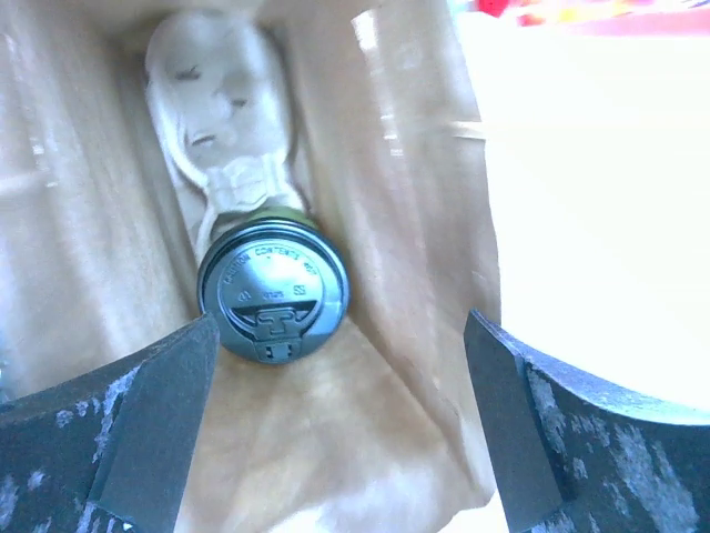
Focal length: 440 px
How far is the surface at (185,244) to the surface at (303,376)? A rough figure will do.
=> 13 cm
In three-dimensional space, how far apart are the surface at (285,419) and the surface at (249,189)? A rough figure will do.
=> 16 cm
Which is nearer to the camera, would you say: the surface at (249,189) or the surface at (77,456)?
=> the surface at (77,456)
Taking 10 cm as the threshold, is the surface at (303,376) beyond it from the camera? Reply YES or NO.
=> YES
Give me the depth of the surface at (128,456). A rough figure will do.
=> 9 cm
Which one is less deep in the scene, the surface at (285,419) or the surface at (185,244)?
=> the surface at (285,419)
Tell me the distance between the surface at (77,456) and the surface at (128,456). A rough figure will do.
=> 2 cm
